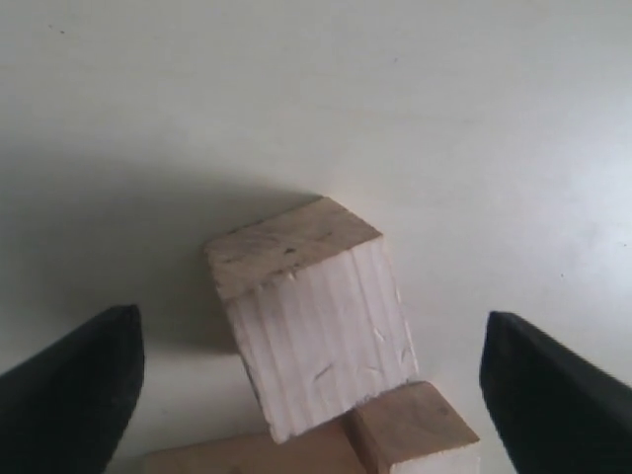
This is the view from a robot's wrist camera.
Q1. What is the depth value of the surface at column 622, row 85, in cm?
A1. 21.3

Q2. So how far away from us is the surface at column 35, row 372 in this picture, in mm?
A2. 83

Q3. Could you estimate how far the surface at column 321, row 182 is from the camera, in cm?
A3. 18.0

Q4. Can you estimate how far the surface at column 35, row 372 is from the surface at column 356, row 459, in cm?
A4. 14.3

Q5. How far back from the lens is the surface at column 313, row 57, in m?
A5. 0.167

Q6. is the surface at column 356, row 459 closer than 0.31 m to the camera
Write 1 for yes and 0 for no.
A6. 1

